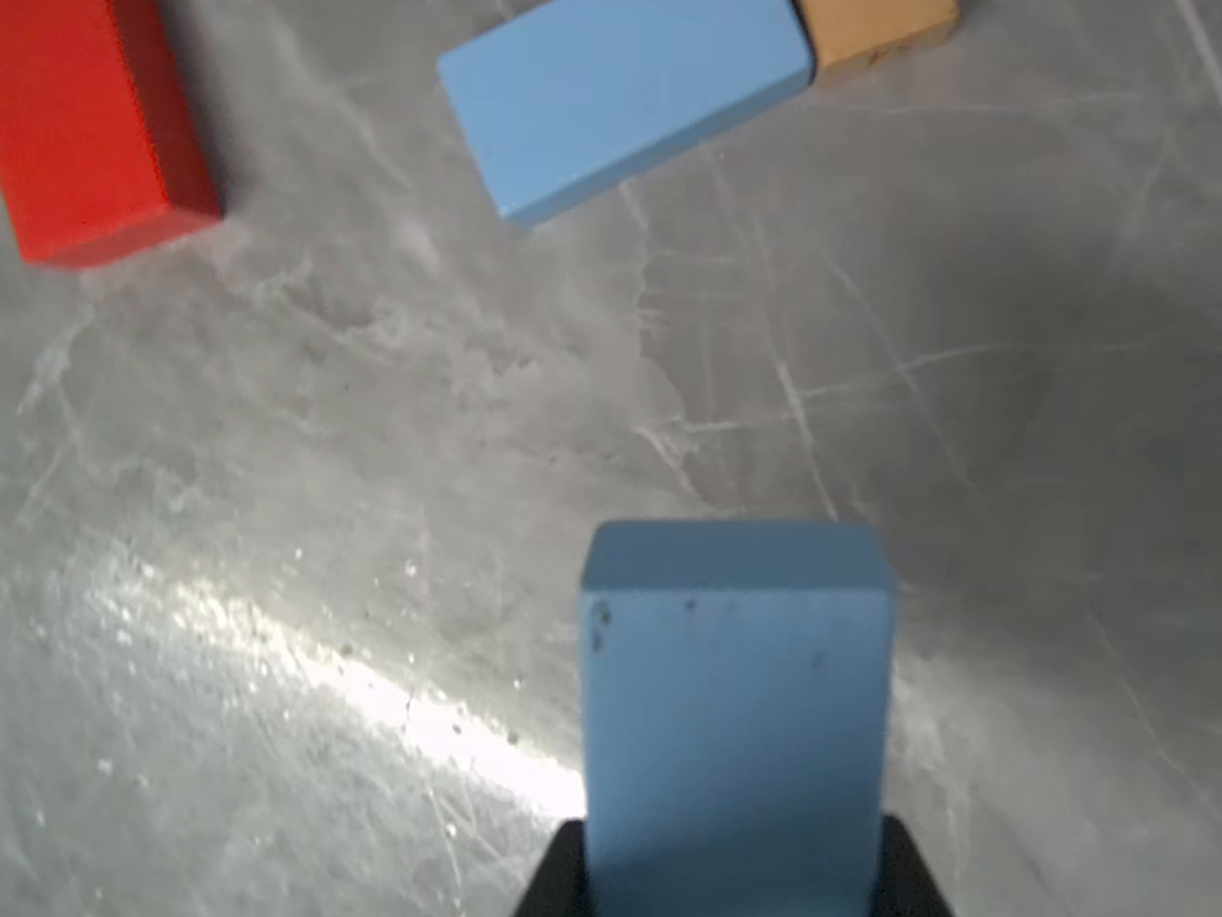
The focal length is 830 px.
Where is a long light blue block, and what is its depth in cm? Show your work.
Location: (730, 614)
Opposite edges: (586, 828), (880, 828)
Size in the image = 880 − 586 = 294 px
True size ≈ 2.8 cm
Depth = focal length × true size / size in the image = 830 × 2.8 / 294 = 7.9 cm
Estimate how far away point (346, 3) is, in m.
0.16
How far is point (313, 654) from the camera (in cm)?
16.5
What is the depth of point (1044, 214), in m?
0.16
